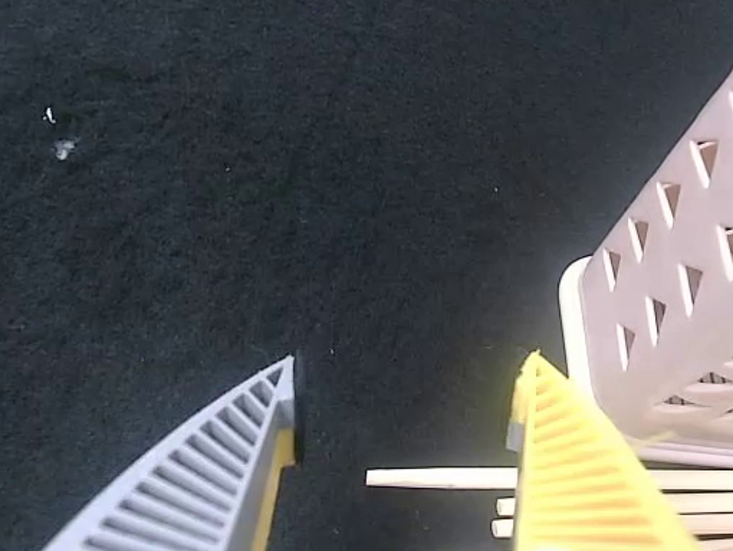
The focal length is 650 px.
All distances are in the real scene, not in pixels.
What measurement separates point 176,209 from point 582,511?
0.175 meters

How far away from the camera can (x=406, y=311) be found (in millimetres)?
217

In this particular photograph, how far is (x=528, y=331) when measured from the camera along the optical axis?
0.719 feet

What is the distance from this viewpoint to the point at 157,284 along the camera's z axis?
20.9cm

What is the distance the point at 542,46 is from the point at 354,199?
0.134m

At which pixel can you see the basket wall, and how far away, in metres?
(732,249), 0.142 metres

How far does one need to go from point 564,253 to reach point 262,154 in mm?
118

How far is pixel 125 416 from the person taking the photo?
0.185m

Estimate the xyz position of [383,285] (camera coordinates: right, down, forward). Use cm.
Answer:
(0.6, 0.3, 22.1)

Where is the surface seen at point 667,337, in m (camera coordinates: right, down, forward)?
(0.073, 0.015, 0.158)

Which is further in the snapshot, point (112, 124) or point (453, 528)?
point (112, 124)

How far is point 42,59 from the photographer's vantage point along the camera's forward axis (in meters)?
0.254

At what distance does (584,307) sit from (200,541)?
0.158 metres

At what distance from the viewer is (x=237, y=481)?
0.331 feet

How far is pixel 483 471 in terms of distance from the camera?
19.0 centimetres

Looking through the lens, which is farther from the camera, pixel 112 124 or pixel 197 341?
pixel 112 124

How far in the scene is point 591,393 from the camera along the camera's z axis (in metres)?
0.197

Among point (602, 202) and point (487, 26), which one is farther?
point (487, 26)
